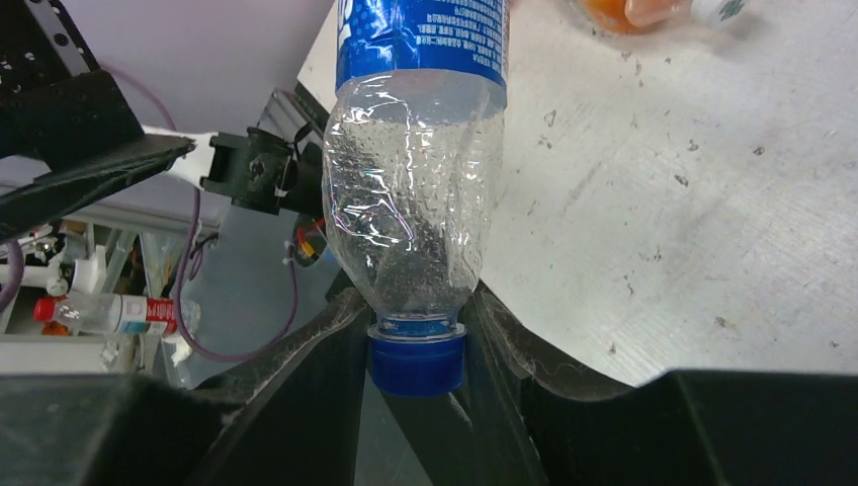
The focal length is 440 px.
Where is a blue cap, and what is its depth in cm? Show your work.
Location: (418, 367)
Edges: (372, 366), (463, 365)
Size in the image = √((463 - 372)² + (366 - 365)²) = 91 px
True size ≈ 2.6 cm
Depth = focal length × true size / size in the image = 440 × 2.6 / 91 = 12.6 cm
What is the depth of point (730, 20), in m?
0.292
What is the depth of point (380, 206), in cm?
11.9
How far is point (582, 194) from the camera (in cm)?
34.3
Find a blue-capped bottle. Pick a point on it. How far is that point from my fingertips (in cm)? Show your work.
Where the fingertips would meet: at (417, 296), depth ≈ 14.9 cm
Blue-capped bottle: at (415, 126), depth ≈ 11.8 cm
Forward = object depth - fingertip depth = 11.8 - 14.9 = -3.1 cm
Right of the fingertips ≈ 0.0 cm
Down from the fingertips ≈ -4.9 cm
Total distance = √(forward² + right² + down²) = √((-3.1)² + 0.0² + (-4.9)²) = 5.8 cm
